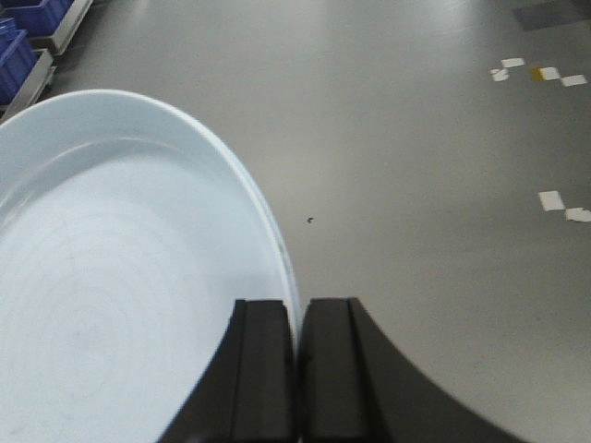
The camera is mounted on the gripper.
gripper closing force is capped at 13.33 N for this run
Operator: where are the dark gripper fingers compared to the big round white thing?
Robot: they're at the bottom of the photo, right at the white thing's right edge.
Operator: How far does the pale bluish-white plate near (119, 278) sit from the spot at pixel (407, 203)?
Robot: 1.32 metres.
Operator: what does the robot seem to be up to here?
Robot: handling a plate
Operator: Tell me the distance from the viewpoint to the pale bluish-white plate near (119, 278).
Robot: 0.17 metres.
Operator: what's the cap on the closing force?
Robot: 13.33 N
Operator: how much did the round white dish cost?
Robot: can't tell its price from a photo.
